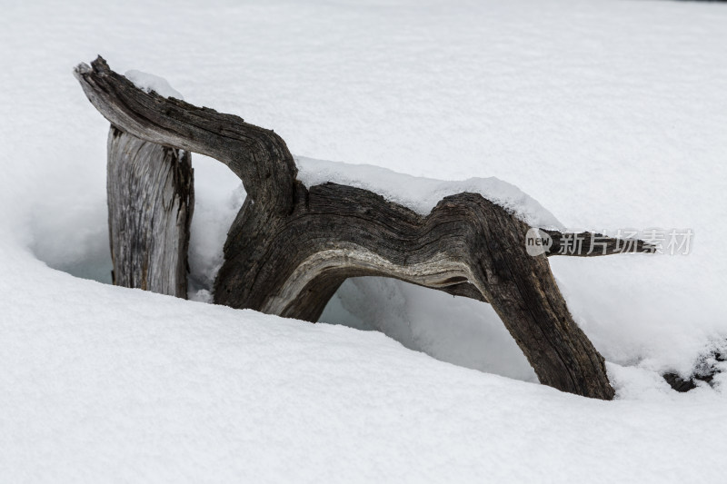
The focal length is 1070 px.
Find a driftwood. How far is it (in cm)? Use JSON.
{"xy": [361, 234], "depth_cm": 190.6}
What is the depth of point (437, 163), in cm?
231.6
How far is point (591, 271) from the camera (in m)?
2.02
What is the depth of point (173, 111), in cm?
190.0
